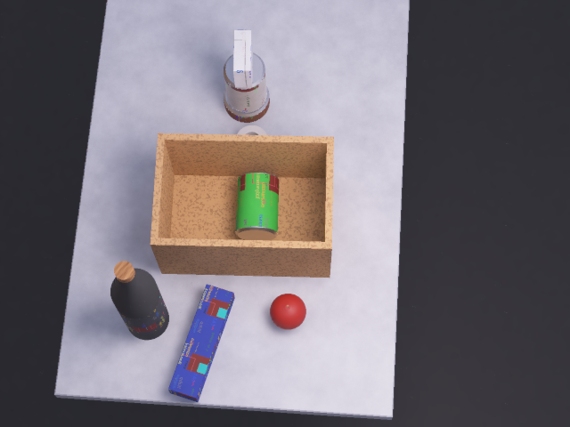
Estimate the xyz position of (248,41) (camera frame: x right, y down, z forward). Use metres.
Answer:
(-0.063, -0.295, 2.061)

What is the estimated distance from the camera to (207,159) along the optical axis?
213.1 cm

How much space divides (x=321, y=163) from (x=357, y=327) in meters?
0.30

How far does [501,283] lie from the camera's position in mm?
2934

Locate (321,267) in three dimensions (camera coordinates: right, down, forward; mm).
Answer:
(64, 93, 2083)

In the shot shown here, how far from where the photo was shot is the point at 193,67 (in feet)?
7.49

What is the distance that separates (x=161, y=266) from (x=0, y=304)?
0.97 m

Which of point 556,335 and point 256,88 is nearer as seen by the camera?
point 256,88

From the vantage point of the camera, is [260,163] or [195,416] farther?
[195,416]

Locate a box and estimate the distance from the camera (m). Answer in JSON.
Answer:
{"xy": [242, 59], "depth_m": 2.050}

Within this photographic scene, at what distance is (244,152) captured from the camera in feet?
6.87

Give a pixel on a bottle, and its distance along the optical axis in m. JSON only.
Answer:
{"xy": [139, 302], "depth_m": 1.917}

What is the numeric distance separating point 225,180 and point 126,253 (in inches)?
8.83

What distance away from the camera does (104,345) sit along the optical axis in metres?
2.11

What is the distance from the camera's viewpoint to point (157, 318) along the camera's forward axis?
2021 mm

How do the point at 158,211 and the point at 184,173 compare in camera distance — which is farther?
the point at 184,173

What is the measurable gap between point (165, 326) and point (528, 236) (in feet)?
3.94

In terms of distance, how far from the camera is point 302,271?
2111 mm

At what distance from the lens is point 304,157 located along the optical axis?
2.11 metres
